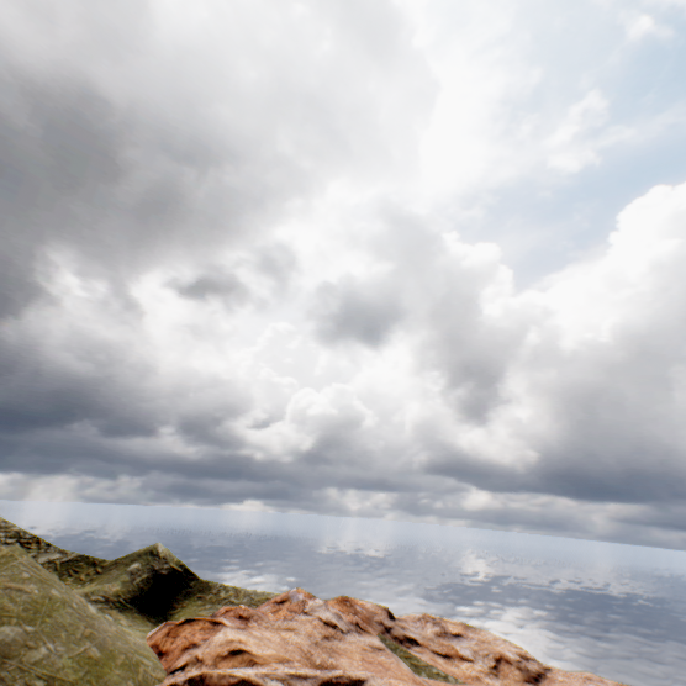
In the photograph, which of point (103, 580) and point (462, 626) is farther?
point (462, 626)

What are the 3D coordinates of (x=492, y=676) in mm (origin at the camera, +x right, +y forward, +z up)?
(12437, 33002, -28042)

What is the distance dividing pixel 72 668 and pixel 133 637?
6.42 meters

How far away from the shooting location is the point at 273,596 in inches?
1331

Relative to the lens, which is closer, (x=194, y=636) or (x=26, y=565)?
(x=26, y=565)

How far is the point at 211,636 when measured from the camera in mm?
20969

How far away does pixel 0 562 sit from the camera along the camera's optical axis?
1736cm

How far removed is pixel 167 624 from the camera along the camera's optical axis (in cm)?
2302

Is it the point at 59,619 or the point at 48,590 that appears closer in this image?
the point at 59,619

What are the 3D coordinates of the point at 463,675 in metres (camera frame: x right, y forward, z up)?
(9.61, 31.77, -26.96)

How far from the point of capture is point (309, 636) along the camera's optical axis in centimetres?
2441

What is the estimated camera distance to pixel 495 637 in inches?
1576

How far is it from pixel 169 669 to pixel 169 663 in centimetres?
53

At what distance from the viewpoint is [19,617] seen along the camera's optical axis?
15452mm

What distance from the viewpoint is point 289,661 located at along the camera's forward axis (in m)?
19.5

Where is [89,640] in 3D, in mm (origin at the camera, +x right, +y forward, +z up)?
(-11118, 16619, -13050)

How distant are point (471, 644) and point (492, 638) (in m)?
3.89

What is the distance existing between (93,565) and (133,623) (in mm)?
11579

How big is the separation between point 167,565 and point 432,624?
84.0 feet

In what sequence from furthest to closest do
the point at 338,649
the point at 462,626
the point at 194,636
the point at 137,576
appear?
the point at 462,626, the point at 137,576, the point at 338,649, the point at 194,636

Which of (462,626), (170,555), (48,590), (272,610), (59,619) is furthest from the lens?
(462,626)

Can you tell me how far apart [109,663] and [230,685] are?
528cm

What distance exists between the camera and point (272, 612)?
28501 millimetres
